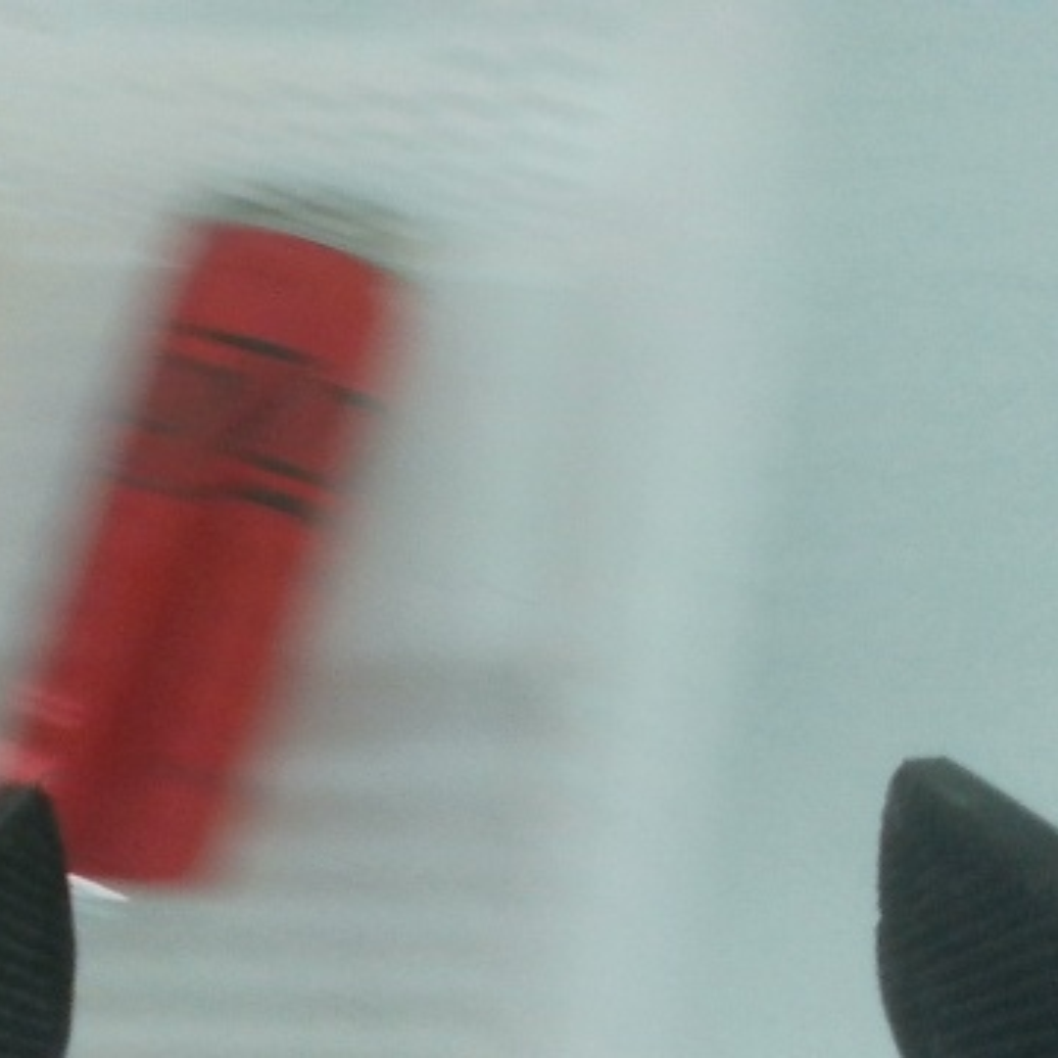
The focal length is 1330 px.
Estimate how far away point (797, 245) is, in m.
0.34
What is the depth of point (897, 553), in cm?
33.1
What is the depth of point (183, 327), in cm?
27.4
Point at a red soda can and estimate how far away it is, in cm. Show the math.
Position in the image: (213, 545)
Edges: (80, 874), (318, 241)
Apparent span = √((318 - 80)² + (874 - 241)²) = 676 px
Actual span ≈ 13.7 cm
Depth = focal length · actual span / apparent span = 1330 · 13.7 / 676 = 27.0 cm
